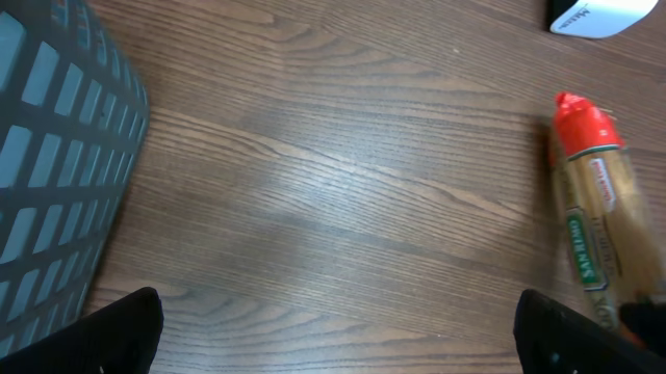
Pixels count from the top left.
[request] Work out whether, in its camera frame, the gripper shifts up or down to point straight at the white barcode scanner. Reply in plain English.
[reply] Up from the camera's view.
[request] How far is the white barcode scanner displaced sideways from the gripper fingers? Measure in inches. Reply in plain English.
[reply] Roughly 11.0 in to the right.
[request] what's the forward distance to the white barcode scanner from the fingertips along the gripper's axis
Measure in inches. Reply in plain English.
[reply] That'd be 13.5 in.
